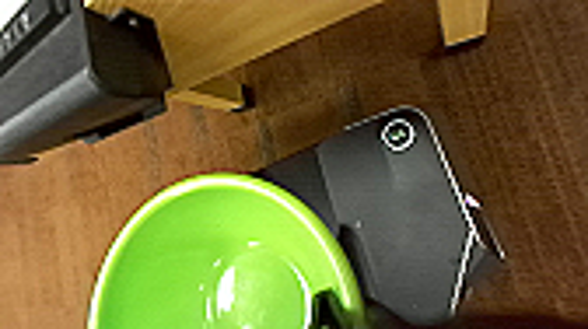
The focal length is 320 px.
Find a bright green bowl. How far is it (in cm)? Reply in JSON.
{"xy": [222, 264], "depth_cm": 17.7}
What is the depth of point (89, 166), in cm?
170.2
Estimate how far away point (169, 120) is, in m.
1.334
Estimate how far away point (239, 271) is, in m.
0.176
